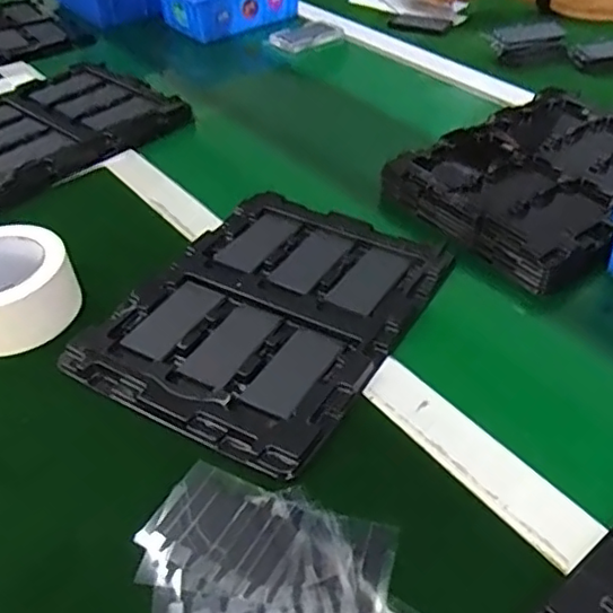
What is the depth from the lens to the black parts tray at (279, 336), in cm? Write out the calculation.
Opposite edges: (59, 366), (452, 257)
Actual size across the view ~ 34.3 cm
Apparent size = sqrt((452 - 59)**2 + (366 - 257)**2) = 408 px
Focal length ~ 670 px
Depth = focal length * actual size / apparent size = 670 * 34.3 / 408 = 56.3 cm
